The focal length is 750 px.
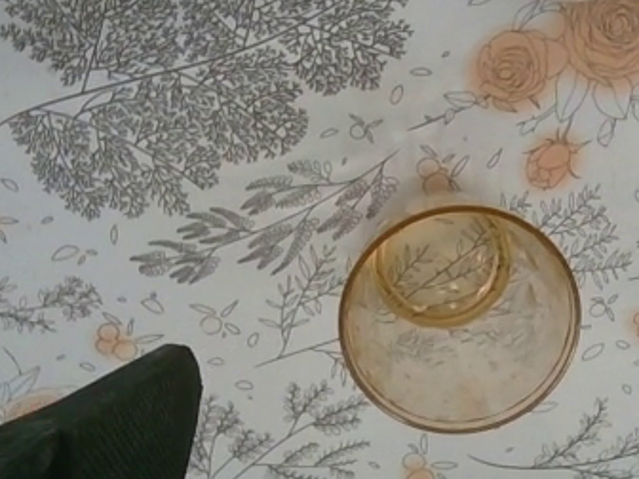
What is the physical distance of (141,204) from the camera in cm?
30.0

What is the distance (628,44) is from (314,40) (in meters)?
0.118

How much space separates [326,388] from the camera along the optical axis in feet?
1.030

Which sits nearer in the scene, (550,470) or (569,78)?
(569,78)

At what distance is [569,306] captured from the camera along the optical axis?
8.76 inches

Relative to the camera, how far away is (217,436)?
1.059 ft

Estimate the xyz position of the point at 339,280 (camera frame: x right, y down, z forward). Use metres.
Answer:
(0.009, 0.017, 0.302)

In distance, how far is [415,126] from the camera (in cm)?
28.5

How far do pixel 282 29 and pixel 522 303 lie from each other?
0.467ft

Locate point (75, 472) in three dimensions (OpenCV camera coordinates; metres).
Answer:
(-0.032, 0.031, 0.102)

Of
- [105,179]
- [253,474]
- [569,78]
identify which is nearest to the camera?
[569,78]

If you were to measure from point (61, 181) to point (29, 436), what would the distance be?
0.213m

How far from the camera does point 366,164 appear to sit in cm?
29.0

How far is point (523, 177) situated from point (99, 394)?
0.208 metres

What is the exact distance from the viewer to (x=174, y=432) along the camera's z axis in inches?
5.45

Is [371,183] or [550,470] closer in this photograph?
[371,183]

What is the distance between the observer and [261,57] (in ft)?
0.928

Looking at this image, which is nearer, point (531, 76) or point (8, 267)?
point (531, 76)

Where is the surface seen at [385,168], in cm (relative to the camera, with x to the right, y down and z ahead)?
(2.6, -2.7, 28.9)

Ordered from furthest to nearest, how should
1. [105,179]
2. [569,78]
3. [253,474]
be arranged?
[253,474] → [105,179] → [569,78]

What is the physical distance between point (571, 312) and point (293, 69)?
136mm

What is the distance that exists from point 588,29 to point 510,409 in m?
0.145

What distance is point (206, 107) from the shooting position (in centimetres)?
28.9
